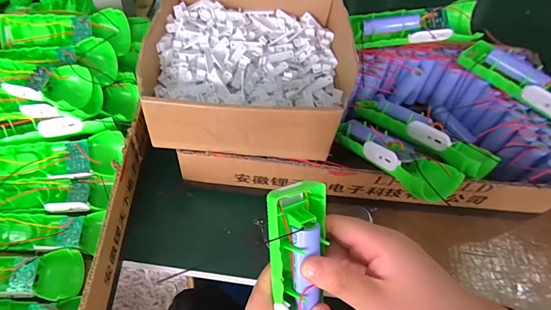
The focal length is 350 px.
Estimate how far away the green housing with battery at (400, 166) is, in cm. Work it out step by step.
Edge pixels: (337, 132), (454, 193)
Physical span ≈ 13.8 cm
Span in pixels = √((454 - 337)² + (193 - 132)²) = 132 px
Distance = focal length × physical span / span in pixels = 350 × 13.8 / 132 = 36.6 cm
